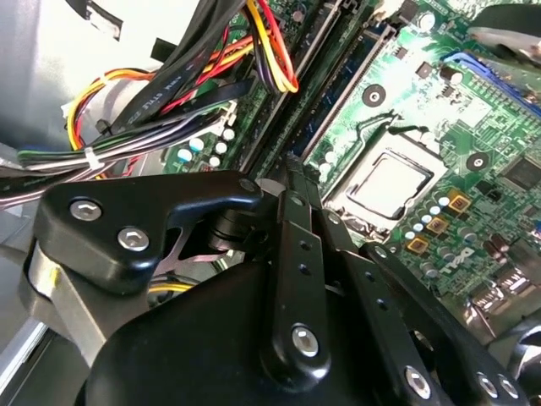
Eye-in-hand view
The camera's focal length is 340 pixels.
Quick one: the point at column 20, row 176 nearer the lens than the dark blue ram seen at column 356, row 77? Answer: Yes
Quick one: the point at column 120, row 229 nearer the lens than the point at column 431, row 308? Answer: Yes
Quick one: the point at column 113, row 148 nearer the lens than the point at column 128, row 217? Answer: No
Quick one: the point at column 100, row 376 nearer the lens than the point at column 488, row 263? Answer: Yes
